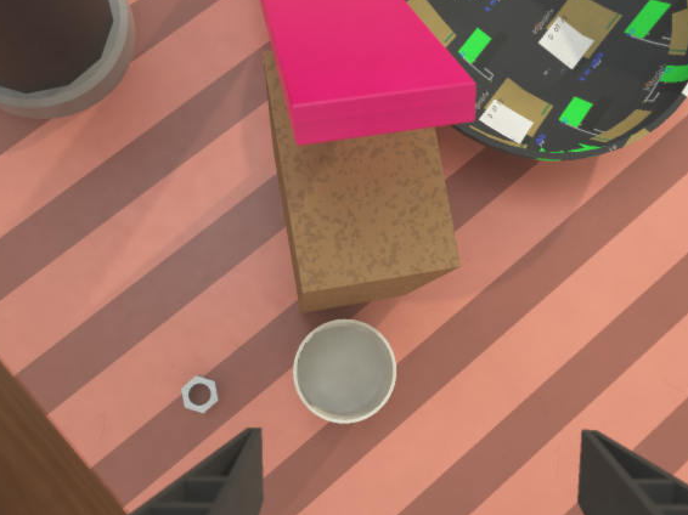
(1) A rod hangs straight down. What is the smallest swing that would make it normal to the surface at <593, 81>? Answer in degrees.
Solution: about 31 deg
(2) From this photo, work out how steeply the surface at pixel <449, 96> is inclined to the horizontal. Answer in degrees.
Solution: about 42 deg
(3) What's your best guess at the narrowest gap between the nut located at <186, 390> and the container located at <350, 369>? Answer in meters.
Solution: about 0.038 meters
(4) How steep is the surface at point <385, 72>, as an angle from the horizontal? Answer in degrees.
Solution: about 48 deg
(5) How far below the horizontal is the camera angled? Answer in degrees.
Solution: about 82 deg
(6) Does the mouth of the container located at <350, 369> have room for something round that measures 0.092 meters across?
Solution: no
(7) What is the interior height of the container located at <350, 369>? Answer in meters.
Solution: about 0.033 meters
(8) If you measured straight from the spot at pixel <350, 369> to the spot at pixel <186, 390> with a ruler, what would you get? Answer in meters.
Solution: about 0.081 meters
